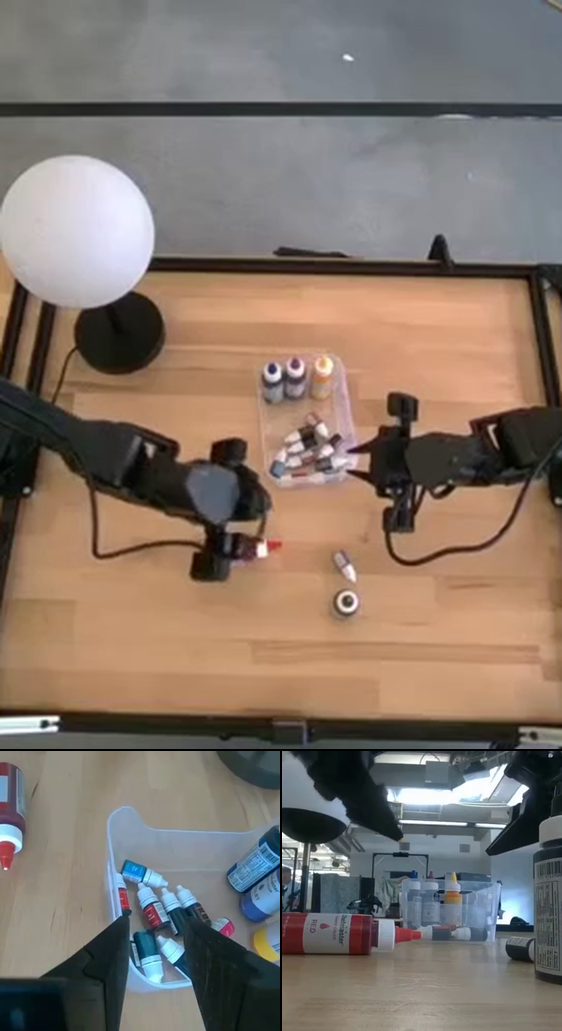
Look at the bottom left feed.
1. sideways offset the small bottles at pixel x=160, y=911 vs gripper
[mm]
Right 14 millimeters
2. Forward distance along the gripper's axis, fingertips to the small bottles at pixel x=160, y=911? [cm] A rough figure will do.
12 centimeters
